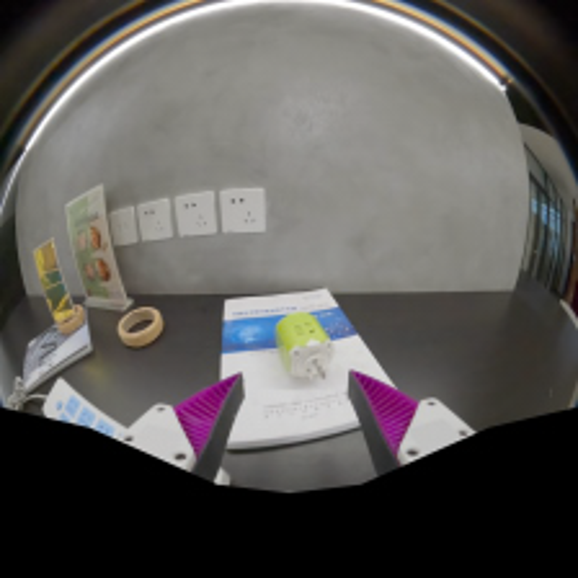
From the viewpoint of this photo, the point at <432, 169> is 0.38 m away.
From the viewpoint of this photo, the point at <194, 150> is 0.36 m away.
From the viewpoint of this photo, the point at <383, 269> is 0.49 m away.
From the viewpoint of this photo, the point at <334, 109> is 0.33 m away.
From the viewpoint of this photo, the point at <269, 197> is 0.42 m away.
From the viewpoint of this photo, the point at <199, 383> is 0.29 m away.
